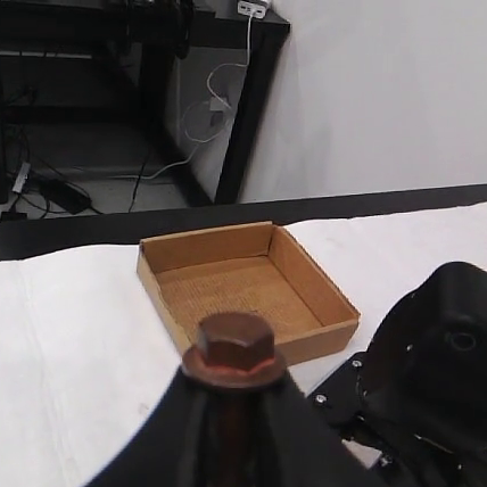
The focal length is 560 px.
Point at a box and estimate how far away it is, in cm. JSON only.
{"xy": [322, 332], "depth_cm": 47.7}
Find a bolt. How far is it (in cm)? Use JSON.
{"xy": [233, 343], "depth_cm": 10.2}
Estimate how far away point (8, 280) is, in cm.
50.7
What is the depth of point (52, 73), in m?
2.555
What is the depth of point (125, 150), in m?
2.153
